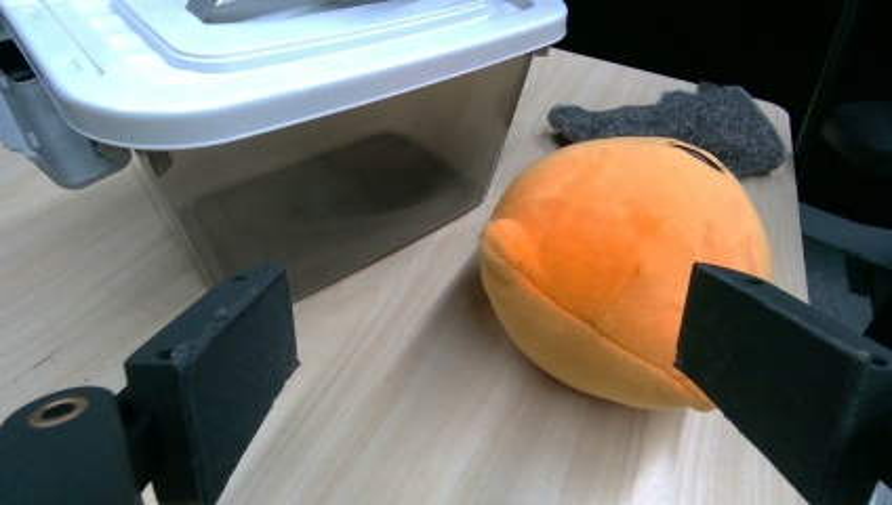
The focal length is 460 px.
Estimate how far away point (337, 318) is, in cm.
24.9
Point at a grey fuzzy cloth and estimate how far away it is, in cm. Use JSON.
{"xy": [682, 112], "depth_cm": 39.9}
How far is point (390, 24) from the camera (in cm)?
19.6
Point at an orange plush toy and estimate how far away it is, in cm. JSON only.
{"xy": [632, 253], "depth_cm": 17.0}
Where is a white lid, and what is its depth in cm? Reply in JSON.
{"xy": [316, 64], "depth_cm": 17.2}
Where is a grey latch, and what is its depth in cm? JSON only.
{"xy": [41, 135], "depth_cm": 15.8}
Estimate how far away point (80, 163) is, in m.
0.163
